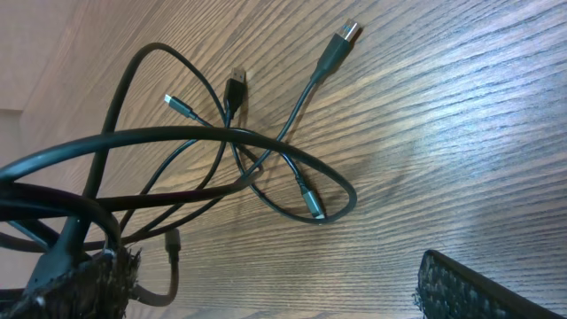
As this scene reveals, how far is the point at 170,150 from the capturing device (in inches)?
14.03

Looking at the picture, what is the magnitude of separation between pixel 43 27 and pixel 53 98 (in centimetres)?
15.2

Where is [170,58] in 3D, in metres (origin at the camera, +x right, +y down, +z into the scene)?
(-0.133, -0.120, 0.344)

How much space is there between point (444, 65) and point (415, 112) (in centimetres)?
3.1

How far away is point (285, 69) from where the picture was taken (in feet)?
0.80

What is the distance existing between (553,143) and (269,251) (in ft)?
0.70

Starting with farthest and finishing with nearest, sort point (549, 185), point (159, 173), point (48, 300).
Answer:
1. point (159, 173)
2. point (549, 185)
3. point (48, 300)

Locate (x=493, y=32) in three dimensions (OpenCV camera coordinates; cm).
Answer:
(11.6, -6.9, 15.6)

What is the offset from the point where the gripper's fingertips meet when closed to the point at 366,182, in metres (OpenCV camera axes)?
(0.061, -0.017, 0.111)

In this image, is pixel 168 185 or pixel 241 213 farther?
pixel 168 185

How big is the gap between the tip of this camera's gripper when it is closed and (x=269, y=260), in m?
0.18

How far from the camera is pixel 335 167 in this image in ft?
0.72

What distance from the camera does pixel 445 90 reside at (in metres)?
0.17

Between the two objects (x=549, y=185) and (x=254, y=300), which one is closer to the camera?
(x=549, y=185)

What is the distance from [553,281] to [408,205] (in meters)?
0.08

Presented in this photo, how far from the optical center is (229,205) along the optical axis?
0.30 m

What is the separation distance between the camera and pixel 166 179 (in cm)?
36.6

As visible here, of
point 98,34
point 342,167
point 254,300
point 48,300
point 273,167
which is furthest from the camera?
point 98,34

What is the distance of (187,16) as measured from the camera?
32.0 centimetres

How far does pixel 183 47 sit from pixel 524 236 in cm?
34.2

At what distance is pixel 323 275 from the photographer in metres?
0.23

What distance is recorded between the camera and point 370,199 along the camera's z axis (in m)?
0.20

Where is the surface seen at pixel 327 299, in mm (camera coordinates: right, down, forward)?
(37, 114, 231)

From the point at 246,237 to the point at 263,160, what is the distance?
8.1 centimetres

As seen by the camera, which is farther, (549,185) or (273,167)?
(273,167)

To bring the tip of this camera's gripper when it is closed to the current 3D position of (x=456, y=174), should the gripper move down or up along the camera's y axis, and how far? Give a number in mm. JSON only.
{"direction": "up", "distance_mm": 25}

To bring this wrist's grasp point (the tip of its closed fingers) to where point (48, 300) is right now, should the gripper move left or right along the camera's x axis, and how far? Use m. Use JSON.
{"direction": "left", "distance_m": 0.049}
